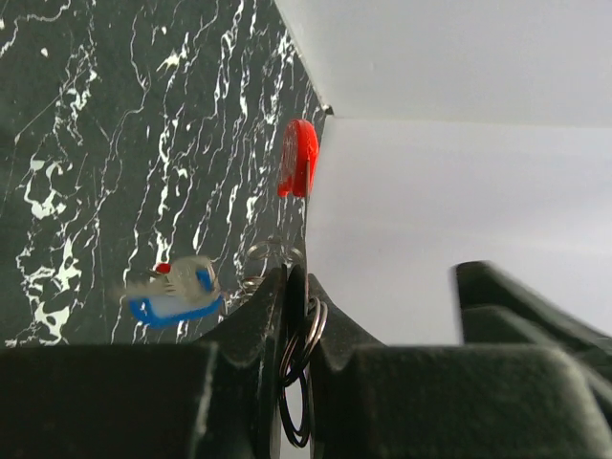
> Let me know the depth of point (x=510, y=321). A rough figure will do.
11 cm.
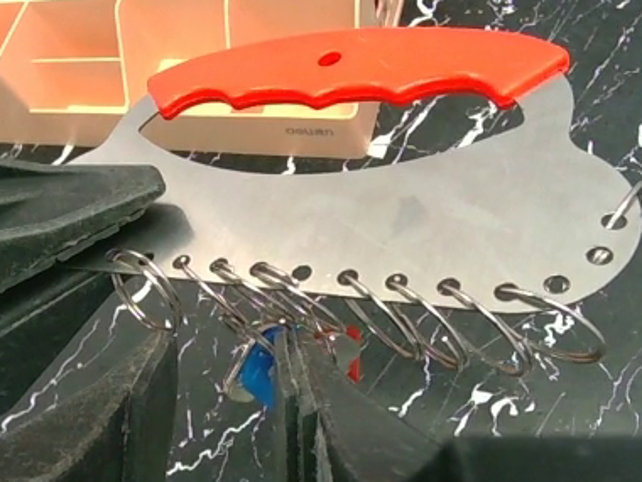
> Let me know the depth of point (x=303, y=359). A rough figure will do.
12 cm.
